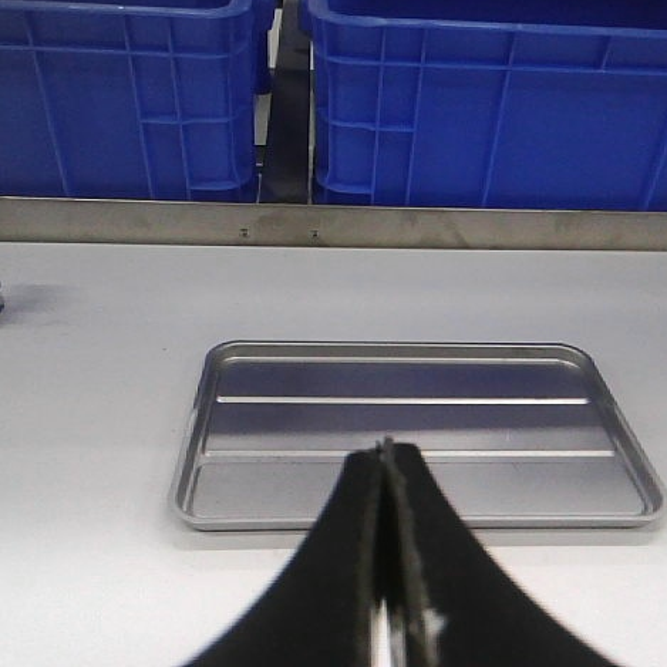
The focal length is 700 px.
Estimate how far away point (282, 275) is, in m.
0.53
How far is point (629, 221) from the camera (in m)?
0.59
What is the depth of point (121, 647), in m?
0.27
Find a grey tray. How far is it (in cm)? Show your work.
Location: (519, 428)
Edges: (187, 435), (633, 435)
Span in pixels = 633 − 187 = 446 px
Real span ≈ 23.7 cm
Depth = focal length × real span ÷ span in pixels = 700 × 23.7 ÷ 446 = 37.2 cm
